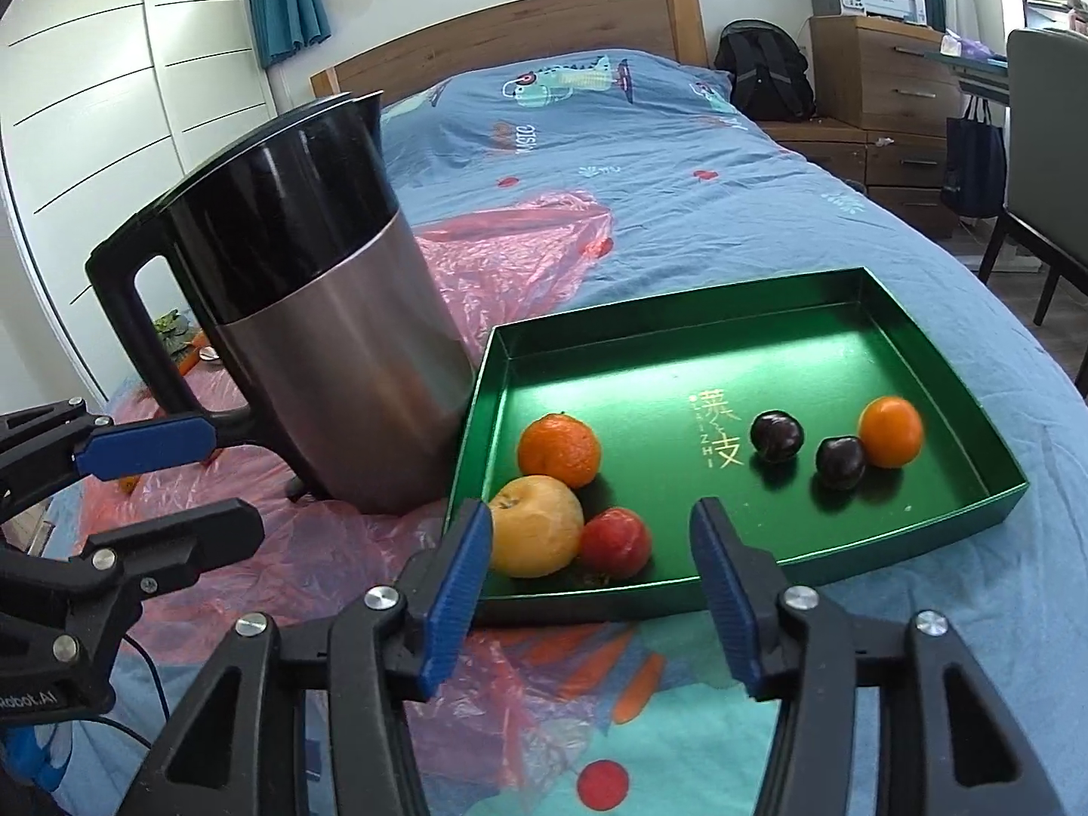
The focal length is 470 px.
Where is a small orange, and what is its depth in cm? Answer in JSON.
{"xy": [892, 429], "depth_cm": 20.2}
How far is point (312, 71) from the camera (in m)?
1.386
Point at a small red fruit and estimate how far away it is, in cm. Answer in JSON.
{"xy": [616, 542], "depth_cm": 19.9}
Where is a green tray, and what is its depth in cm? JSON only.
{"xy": [648, 364], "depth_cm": 32.8}
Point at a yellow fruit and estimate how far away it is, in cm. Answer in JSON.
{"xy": [534, 523], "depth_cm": 19.9}
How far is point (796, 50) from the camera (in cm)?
125.0
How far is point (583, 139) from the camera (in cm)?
102.0
